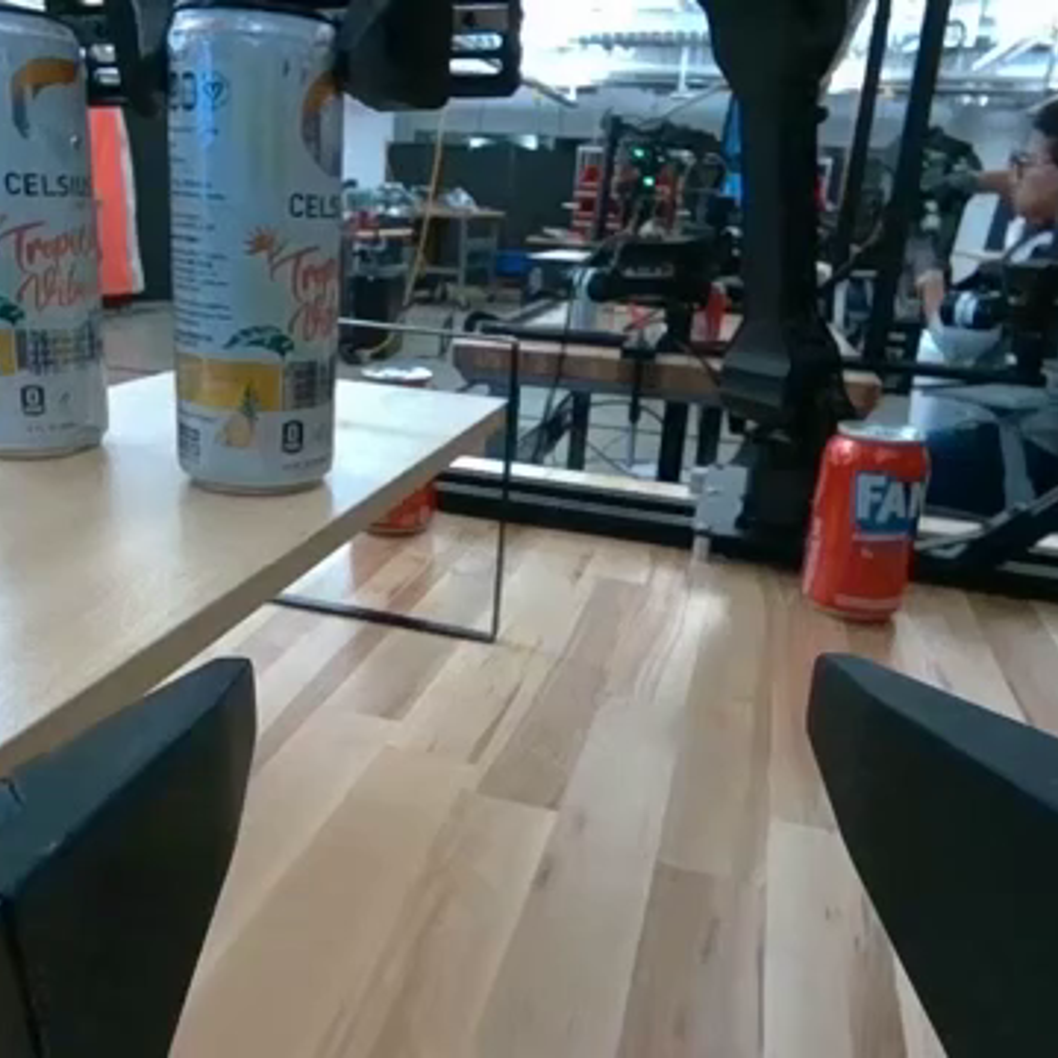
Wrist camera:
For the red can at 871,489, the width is 6.6 cm.
